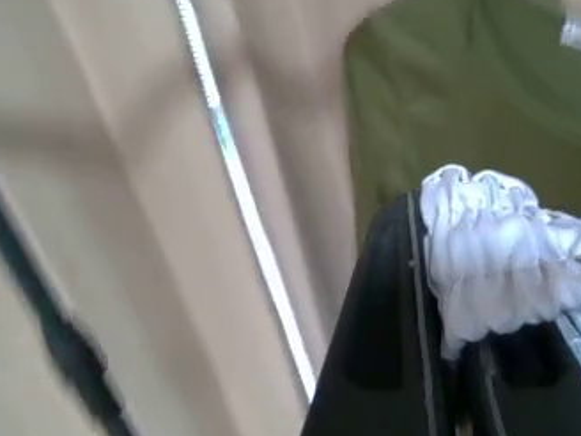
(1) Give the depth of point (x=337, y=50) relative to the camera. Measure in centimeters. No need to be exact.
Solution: 60 cm
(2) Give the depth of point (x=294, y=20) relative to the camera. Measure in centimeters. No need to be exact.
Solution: 57 cm
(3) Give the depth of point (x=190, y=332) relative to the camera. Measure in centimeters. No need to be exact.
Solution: 76 cm
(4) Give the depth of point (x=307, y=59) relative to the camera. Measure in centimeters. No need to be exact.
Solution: 60 cm
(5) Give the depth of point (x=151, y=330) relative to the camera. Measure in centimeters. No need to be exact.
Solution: 73 cm
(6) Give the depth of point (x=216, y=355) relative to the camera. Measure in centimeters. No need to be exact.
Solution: 79 cm
